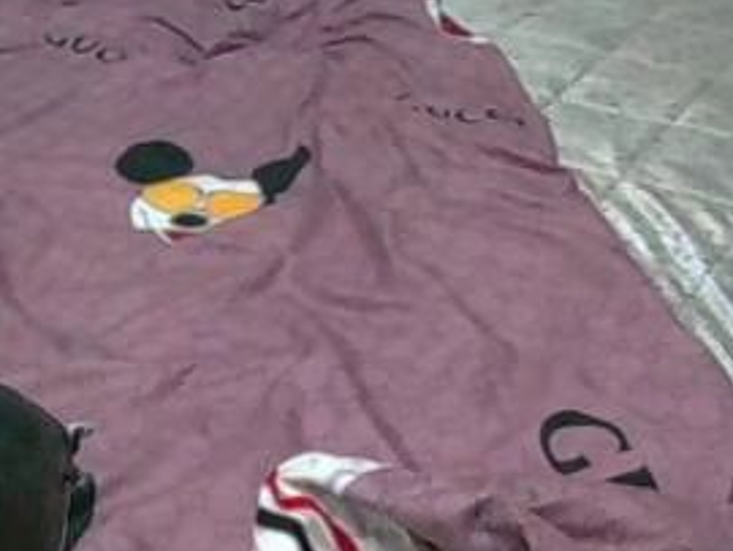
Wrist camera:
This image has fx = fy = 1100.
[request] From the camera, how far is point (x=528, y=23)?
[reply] I'd say 104.5 centimetres.
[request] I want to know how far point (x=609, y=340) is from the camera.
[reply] Point (x=609, y=340) sits about 61.8 centimetres away.
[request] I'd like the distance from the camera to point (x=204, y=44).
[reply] Point (x=204, y=44) sits about 95.1 centimetres away.
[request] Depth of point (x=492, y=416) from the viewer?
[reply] Its depth is about 57.5 centimetres.
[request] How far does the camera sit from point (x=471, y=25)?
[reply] About 103.8 centimetres.
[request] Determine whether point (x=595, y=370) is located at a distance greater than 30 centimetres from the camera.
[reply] yes
